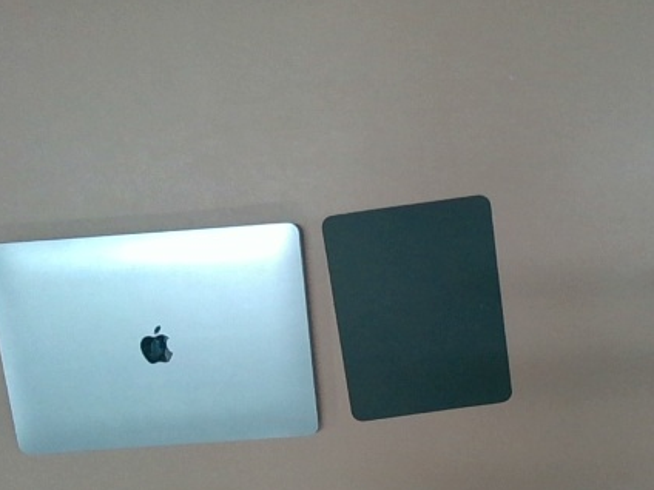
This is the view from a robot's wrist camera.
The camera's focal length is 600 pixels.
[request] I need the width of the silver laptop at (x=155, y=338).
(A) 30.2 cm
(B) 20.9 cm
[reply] B
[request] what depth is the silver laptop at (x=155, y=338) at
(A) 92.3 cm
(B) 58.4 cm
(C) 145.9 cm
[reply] B
